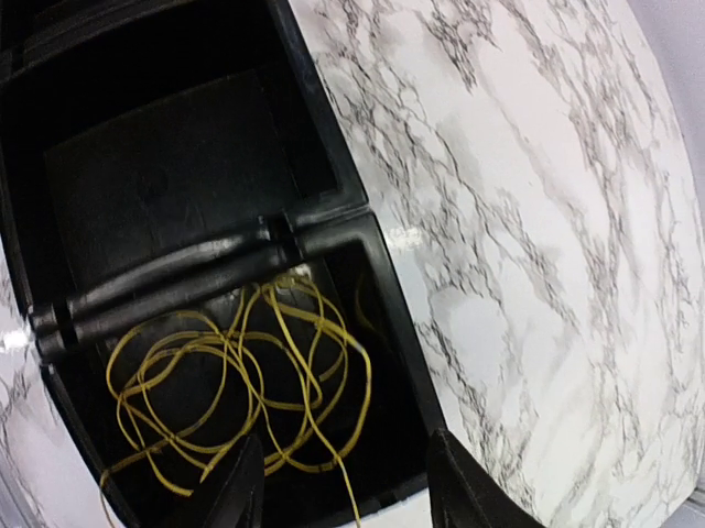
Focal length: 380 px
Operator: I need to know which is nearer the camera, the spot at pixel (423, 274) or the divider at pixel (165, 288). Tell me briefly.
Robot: The divider at pixel (165, 288) is nearer the lens.
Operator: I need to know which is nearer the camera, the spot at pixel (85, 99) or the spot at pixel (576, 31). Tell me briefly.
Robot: The spot at pixel (85, 99) is nearer the lens.
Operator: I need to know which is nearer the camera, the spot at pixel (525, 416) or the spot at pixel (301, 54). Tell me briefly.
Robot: The spot at pixel (301, 54) is nearer the lens.
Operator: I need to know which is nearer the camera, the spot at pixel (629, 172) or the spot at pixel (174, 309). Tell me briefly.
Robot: The spot at pixel (174, 309) is nearer the lens.
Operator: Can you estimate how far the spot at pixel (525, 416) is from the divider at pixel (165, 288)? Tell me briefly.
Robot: approx 252 mm
